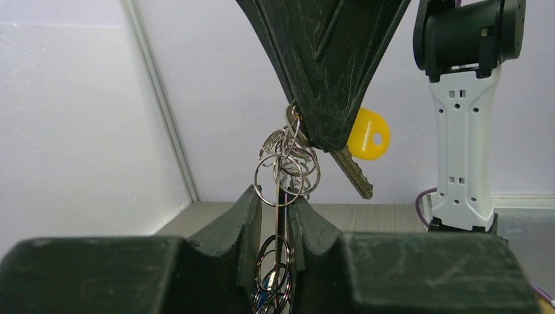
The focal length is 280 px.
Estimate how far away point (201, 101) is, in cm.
84.2
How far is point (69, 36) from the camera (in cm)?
66.2
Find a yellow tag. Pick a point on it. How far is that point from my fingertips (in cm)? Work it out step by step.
Where the fingertips would meet: pixel (272, 192), depth ≈ 14.9 cm
Yellow tag: pixel (370, 124), depth ≈ 12.1 cm
Forward = object depth - fingertip depth = 12.1 - 14.9 = -2.8 cm
Right of the fingertips ≈ 4.3 cm
Down from the fingertips ≈ -3.3 cm
Total distance = √(forward² + right² + down²) = √((-2.8)² + 4.3² + (-3.3)²) = 6.1 cm
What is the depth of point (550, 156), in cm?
57.1
